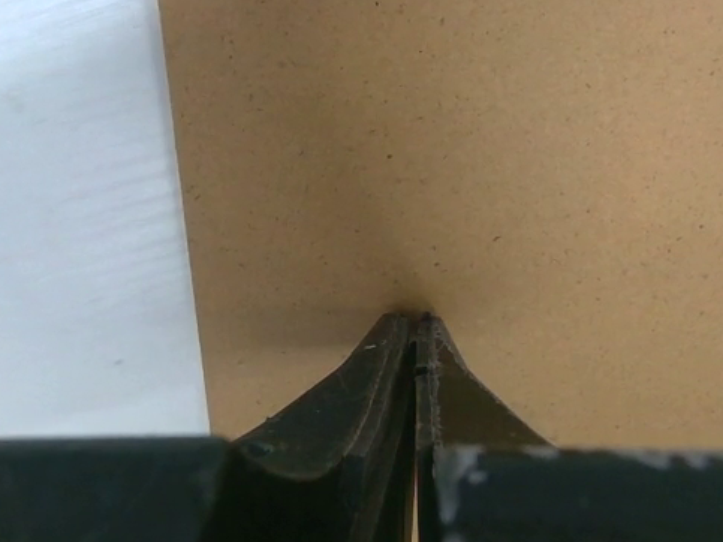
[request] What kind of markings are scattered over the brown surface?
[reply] Small dark specks
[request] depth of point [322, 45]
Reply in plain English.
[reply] It's roughly 11.5 cm from the lens.
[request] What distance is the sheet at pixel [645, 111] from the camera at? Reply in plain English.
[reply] The depth is 12.2 cm.
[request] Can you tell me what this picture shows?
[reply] The dark, tapered jaws of a gripper point at a flat, speckled brown surface, with a pale white area along the left side.
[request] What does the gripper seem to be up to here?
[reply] Reaching down to a flat surface
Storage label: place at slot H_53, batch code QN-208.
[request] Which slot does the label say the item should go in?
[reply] The label says it should go in slot H_53.
